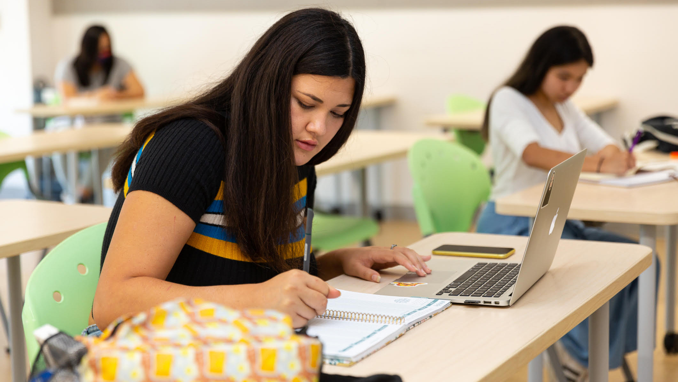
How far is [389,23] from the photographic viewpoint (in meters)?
5.04

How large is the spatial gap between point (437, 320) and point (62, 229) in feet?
3.42

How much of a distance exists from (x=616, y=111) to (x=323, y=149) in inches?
142

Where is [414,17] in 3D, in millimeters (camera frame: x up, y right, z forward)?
(1183, 514, 4965)

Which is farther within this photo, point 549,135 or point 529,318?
point 549,135

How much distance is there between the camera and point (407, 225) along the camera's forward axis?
16.3ft

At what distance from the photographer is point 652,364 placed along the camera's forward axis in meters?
1.74

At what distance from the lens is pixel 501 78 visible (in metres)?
4.75

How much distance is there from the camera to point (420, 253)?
56.8 inches

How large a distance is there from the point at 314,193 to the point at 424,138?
1345 mm

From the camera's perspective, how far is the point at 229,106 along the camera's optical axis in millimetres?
1180

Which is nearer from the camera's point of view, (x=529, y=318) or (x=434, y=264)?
(x=529, y=318)

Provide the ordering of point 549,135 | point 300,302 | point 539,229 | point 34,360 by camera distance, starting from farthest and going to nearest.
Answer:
point 549,135
point 539,229
point 300,302
point 34,360

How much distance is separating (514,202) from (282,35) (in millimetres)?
949

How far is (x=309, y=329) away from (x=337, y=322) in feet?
0.14

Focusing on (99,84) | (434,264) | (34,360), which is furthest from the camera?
(99,84)

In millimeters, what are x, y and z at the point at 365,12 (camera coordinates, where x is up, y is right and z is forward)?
(1249, 186, 5102)

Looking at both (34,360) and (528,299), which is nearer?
(34,360)

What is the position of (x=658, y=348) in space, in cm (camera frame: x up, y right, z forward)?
(-57, 115, 264)

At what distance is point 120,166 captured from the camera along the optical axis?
1174 mm

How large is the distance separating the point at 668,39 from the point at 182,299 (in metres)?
4.23

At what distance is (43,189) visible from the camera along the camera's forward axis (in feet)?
17.2

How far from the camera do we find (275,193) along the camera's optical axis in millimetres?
1124
